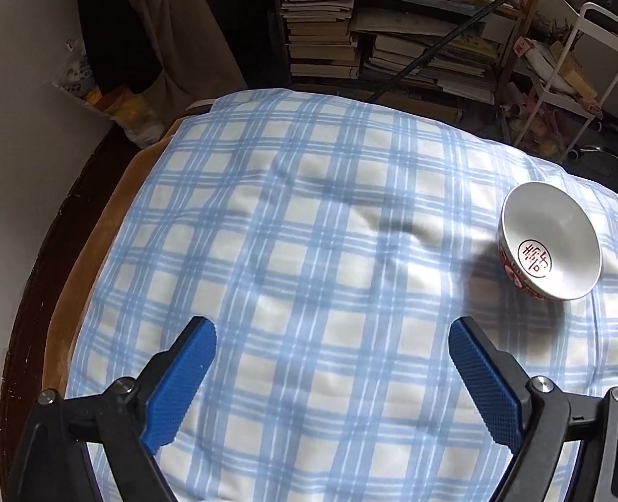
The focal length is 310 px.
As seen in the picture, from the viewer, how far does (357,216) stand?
0.908 ft

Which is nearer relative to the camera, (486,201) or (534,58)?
(486,201)

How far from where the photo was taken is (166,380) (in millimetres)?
77

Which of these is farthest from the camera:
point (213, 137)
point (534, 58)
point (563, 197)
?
point (534, 58)

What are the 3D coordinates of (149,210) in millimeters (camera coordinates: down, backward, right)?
(-44, -321, -183)

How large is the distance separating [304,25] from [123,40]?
49.4 centimetres

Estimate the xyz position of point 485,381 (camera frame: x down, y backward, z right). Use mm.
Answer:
(40, -76, 52)

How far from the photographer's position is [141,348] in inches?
9.87

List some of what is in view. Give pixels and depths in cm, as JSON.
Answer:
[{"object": "bookshelf", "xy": [388, 32], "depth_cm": 68.5}]

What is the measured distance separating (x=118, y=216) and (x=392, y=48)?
31.35 inches

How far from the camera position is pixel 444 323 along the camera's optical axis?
0.23 metres

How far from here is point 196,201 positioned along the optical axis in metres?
0.31

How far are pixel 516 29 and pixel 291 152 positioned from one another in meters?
0.80

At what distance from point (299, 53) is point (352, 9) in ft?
0.71

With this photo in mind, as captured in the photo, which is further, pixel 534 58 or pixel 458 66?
pixel 458 66

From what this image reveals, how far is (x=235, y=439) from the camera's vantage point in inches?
8.03

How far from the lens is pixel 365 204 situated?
0.28 meters

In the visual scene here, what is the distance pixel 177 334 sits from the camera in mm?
249
